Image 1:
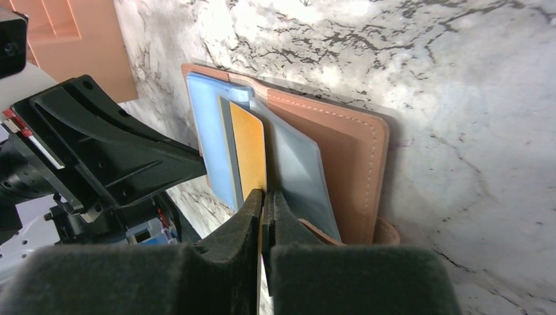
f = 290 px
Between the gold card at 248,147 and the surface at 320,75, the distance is 6.3 centimetres.
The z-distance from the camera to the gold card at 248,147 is 15.6 centimetres.
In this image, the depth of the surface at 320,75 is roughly 10.9 centimetres.
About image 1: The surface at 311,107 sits 11.5 centimetres from the camera.
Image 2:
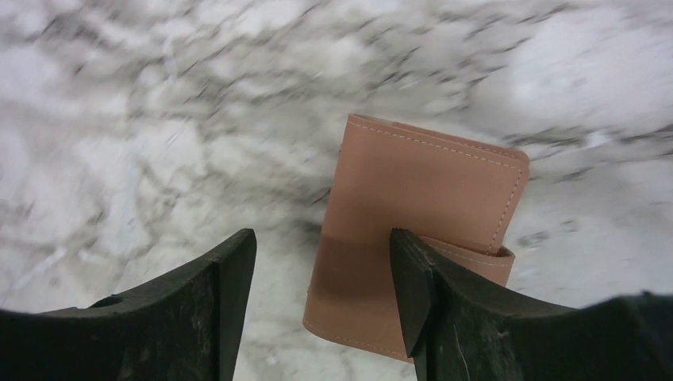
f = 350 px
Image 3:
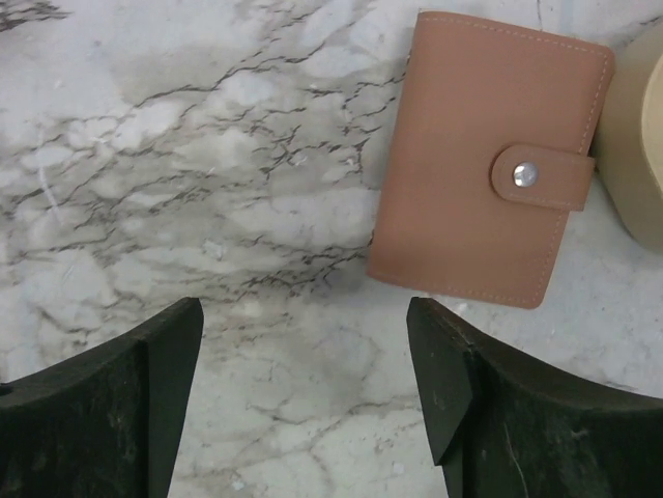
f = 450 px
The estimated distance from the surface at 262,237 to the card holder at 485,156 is 10.0 centimetres.
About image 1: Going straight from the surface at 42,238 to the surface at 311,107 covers 46.4 centimetres.
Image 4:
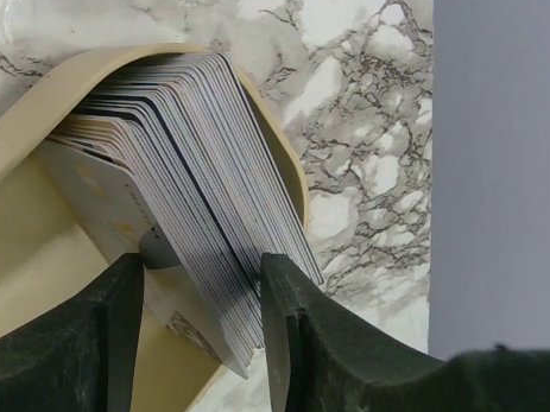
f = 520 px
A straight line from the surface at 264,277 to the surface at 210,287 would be 1.8 centimetres long.
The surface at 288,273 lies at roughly 12.4 centimetres from the camera.
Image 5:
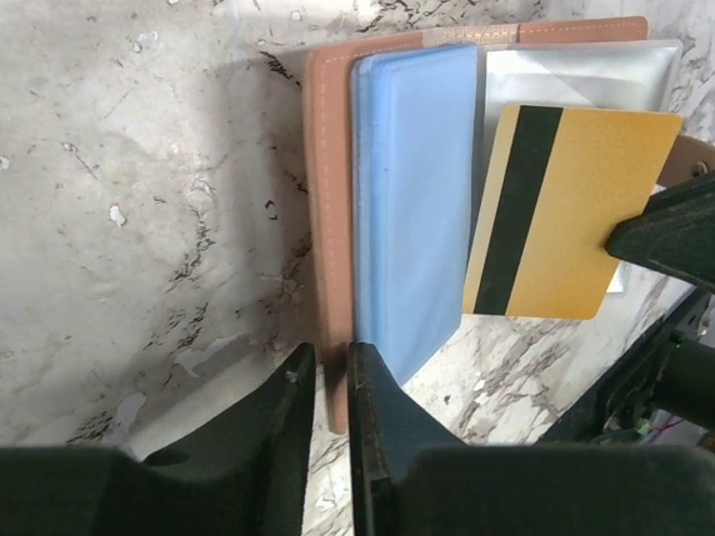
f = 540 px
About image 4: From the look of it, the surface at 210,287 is 14.0 centimetres from the camera.
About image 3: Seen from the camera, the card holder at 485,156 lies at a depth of 17.2 centimetres.
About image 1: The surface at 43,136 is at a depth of 19.2 centimetres.
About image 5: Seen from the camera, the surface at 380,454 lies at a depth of 7.3 centimetres.
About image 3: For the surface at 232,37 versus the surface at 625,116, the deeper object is the surface at 232,37.
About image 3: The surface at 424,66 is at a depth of 16.8 centimetres.
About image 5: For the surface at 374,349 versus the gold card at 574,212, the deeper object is the gold card at 574,212.
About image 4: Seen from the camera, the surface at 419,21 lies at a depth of 27.2 centimetres.
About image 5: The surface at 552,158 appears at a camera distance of 17.0 centimetres.
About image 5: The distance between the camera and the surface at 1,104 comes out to 9.9 centimetres.
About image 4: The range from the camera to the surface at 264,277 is 13.1 centimetres.
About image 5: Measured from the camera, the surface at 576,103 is 16.9 centimetres away.
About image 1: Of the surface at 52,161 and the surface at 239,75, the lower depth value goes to the surface at 239,75.
